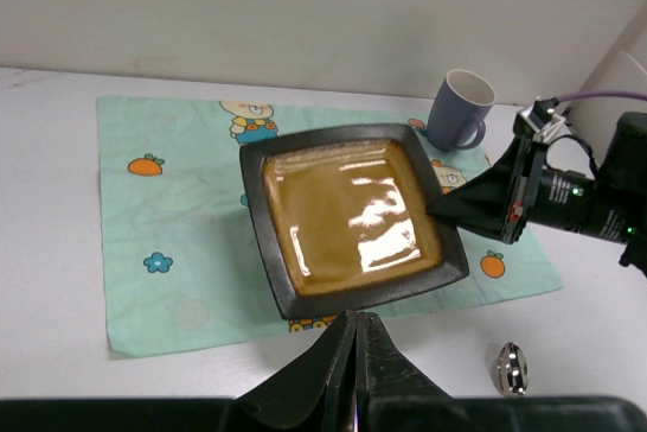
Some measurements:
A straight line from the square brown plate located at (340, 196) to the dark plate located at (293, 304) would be 0.130 m long.
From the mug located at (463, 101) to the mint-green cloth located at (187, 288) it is 0.446 m.
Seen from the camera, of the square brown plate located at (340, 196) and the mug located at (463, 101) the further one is the mug.
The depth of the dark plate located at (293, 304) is 0.415 m.
